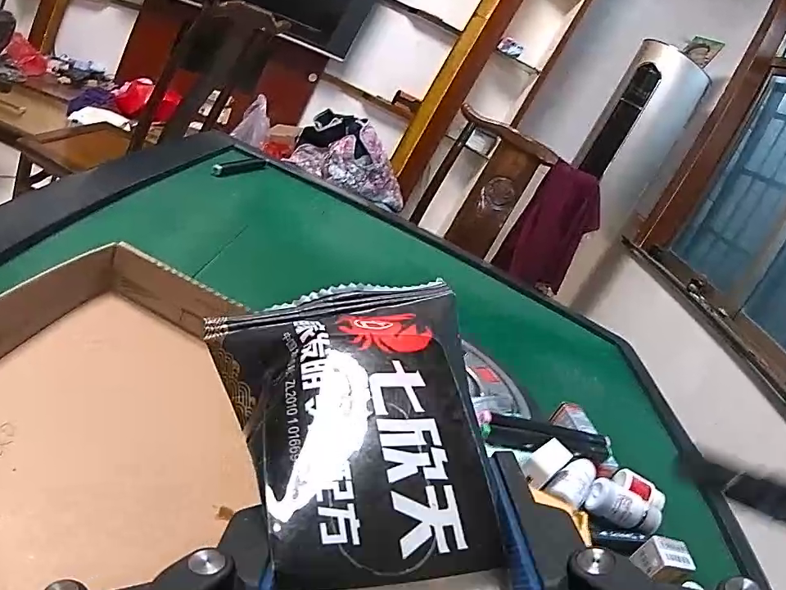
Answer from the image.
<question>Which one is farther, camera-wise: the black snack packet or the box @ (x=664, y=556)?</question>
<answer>The box</answer>
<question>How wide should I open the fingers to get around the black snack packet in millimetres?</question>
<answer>48 mm</answer>
